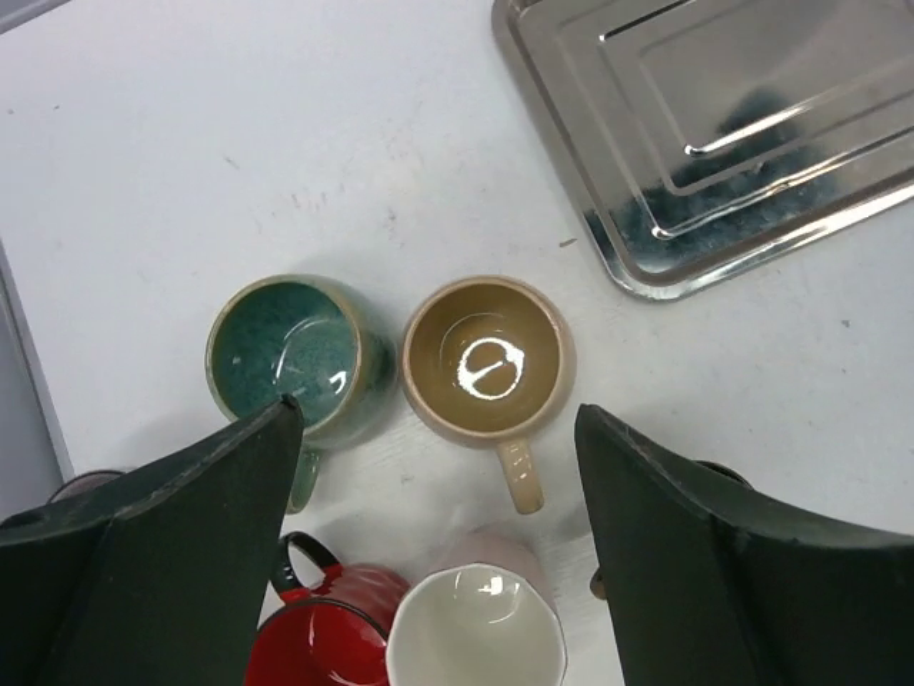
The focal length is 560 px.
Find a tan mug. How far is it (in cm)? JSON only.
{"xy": [487, 346], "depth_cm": 36.9}
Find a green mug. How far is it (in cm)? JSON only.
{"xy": [300, 336], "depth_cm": 38.4}
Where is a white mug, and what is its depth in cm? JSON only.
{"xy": [477, 625], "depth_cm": 31.7}
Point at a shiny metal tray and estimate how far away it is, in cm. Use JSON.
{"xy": [721, 132], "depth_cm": 38.1}
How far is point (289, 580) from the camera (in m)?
0.295
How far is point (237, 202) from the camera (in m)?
0.415
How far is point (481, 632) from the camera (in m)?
0.314
